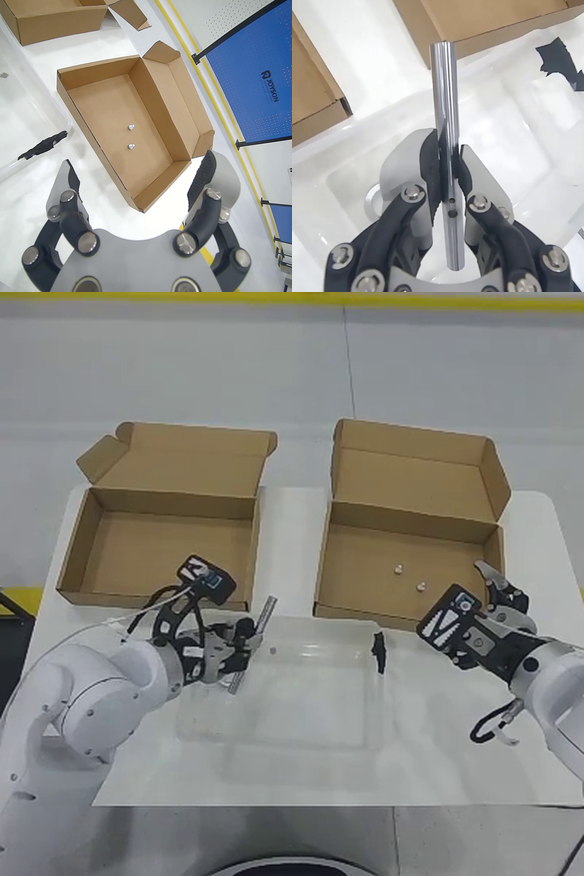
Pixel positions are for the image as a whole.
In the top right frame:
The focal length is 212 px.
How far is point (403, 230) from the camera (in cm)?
8.3
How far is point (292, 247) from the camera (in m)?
0.22
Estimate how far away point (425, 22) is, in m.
0.23
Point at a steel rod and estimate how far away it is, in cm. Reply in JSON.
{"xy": [443, 90], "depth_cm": 11.9}
